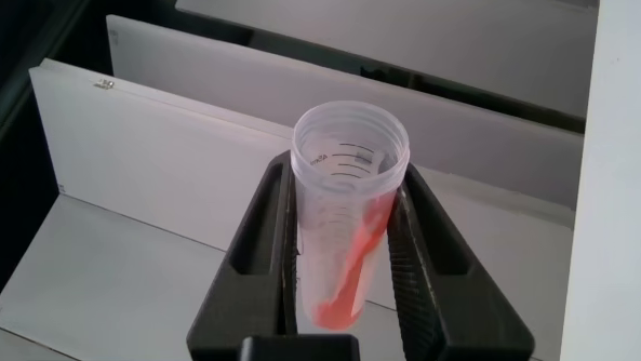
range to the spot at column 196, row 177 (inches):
35.6
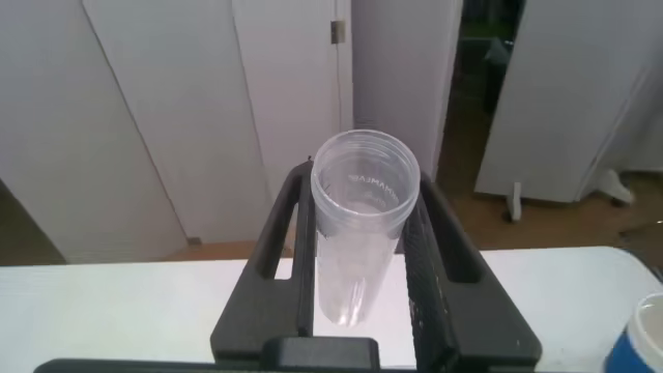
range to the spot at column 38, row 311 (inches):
15.5
